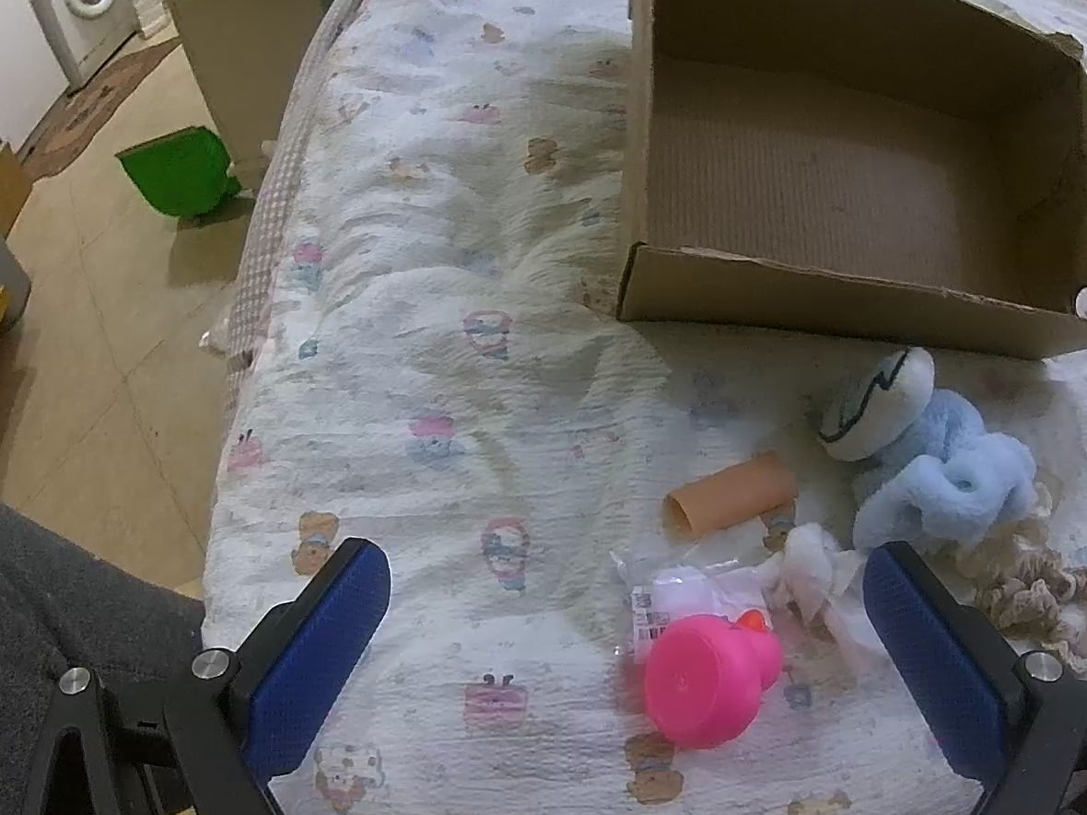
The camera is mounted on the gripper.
Assuming grippers parked at each side edge of the image and the closer one picks things up, will the left gripper pick up the orange tube?
A) no
B) yes

A

For a person standing where the camera is and facing the same way, which hand, left or right, is nearer to the orange tube?
A) left
B) right

B

